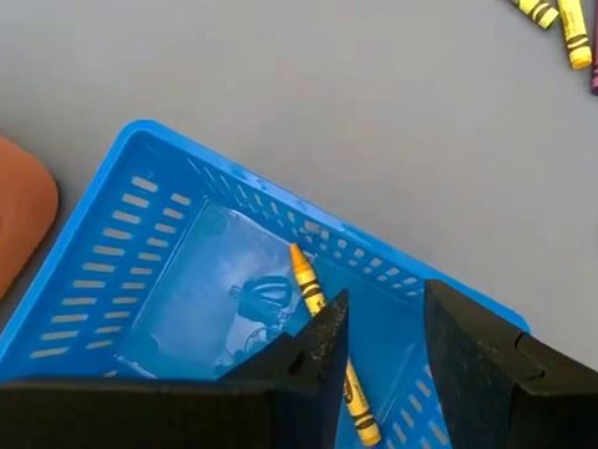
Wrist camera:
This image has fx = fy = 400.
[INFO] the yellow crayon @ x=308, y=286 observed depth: 0.18 meters
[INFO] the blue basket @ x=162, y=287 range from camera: 0.19 meters
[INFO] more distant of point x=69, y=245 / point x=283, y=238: point x=283, y=238
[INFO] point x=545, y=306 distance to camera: 0.17 meters
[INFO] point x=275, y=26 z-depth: 0.20 meters
